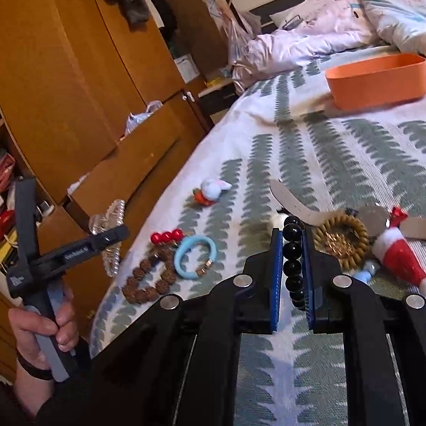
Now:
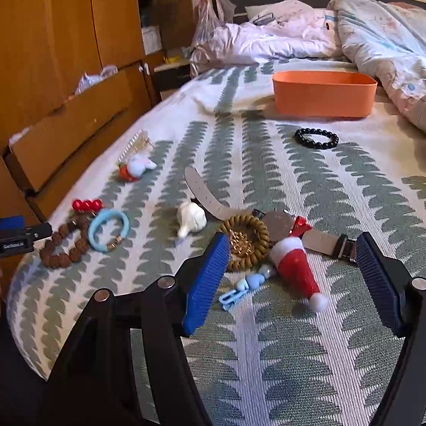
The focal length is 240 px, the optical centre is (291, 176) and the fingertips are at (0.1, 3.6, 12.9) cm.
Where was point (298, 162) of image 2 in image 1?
[376, 153]
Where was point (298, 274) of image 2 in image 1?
[404, 263]
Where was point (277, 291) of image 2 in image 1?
[384, 284]
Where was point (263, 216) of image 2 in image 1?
[357, 213]
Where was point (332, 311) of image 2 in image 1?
out of view
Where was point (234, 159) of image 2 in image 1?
[310, 163]
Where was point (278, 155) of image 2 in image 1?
[354, 150]
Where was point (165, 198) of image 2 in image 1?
[248, 215]
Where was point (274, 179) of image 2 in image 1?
[358, 174]
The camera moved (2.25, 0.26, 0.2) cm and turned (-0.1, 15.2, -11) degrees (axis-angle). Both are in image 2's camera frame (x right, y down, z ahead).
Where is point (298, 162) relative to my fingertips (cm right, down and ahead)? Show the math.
Same point in image 1: (376, 153)
Lens distortion: too large to triangulate
Depth by eye ≈ 30.3 cm
Right of the camera = (x − centre x) × depth ÷ focal length = (298 − 291) × 30.3 ÷ 240 = 0.9 cm
Down from the camera = (y − centre y) × depth ÷ focal length = (162 − 176) × 30.3 ÷ 240 = -1.8 cm
From the fingertips = (right, down, depth) − fingertips = (0.9, -1.8, 30.3) − (0.1, 3.6, 12.9) = (0.8, -5.4, 17.4) cm
Between the fingers? no
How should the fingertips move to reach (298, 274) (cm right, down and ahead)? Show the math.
Same point in image 1: (404, 263)
Lens distortion: too large to triangulate
Depth by eye ≈ 17.2 cm
Right of the camera ≈ 0.6 cm
Down from the camera ≈ 7.5 cm
From the fingertips = (right, down, depth) − fingertips = (0.6, 7.5, 17.2) − (0.1, 3.6, 12.9) = (0.5, 3.9, 4.3) cm
Between the fingers? no
